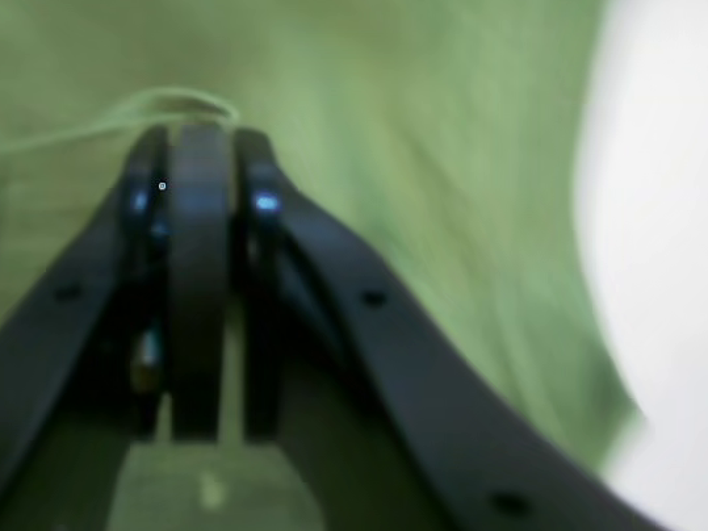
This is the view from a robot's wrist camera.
<question>In this picture, how far from the camera is the spot at pixel (428, 419)?
[1] 135 mm
[2] 67 mm</question>
<answer>2</answer>
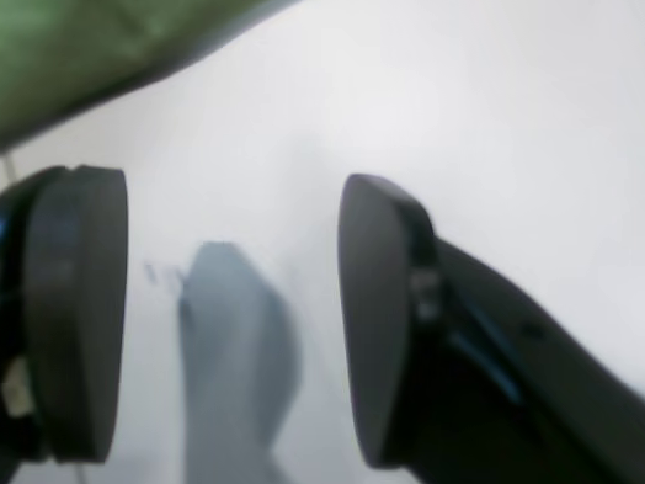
<question>In this picture, how far from the camera is the spot at pixel (421, 308)?
[1] 81 mm
[2] 158 mm
[3] 42 mm</question>
<answer>1</answer>
